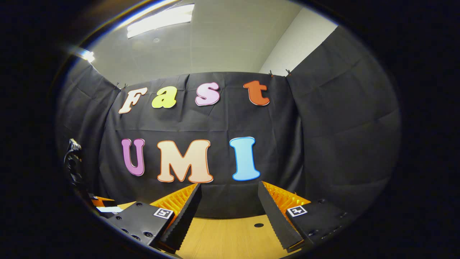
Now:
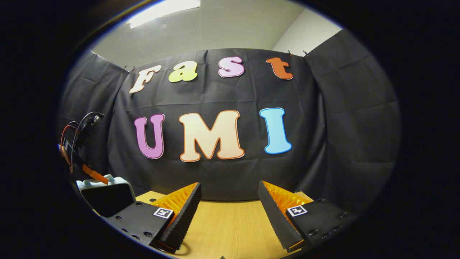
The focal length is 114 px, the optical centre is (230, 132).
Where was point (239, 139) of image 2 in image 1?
[208, 166]
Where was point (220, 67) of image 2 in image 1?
[197, 95]
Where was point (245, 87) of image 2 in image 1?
[218, 116]
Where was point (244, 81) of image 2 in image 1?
[218, 109]
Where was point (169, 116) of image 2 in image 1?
[149, 141]
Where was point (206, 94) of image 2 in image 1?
[182, 123]
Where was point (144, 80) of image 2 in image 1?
[132, 102]
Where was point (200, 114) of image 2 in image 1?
[175, 142]
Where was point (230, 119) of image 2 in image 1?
[201, 148]
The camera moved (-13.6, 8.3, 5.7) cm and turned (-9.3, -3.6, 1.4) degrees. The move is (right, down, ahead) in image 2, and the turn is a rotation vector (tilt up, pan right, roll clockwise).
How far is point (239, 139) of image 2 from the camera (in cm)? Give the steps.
Same point in image 1: (208, 166)
Lens distortion: too large to triangulate
Depth ≈ 64.0 cm
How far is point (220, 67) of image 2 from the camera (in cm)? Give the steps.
Same point in image 1: (197, 95)
Lens distortion: too large to triangulate
Depth ≈ 70.4 cm
